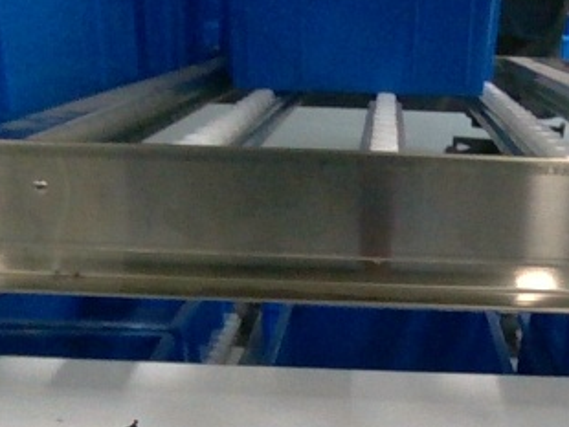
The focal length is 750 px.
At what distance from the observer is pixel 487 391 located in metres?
0.494

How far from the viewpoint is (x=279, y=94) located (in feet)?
3.132

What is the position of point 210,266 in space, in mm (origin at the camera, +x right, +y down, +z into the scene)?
(-44, 33, 463)

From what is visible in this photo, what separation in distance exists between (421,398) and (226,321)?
0.786 m

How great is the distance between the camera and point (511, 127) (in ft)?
2.467

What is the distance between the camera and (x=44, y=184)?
463mm

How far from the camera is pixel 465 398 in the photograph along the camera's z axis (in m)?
0.489

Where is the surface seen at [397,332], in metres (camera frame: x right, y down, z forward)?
(0.186, 0.196, 1.196)

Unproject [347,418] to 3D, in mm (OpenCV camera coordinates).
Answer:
(41, 135, 475)

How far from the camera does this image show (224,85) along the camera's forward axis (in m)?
0.971

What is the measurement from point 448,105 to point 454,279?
0.532 m

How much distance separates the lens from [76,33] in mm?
716

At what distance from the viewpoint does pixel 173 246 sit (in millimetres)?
461

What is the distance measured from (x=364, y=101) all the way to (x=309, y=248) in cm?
52.0

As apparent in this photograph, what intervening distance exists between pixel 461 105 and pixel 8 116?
548mm

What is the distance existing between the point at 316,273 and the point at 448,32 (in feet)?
1.760

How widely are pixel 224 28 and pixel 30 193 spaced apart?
519 mm

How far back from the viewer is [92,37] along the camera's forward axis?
0.753m
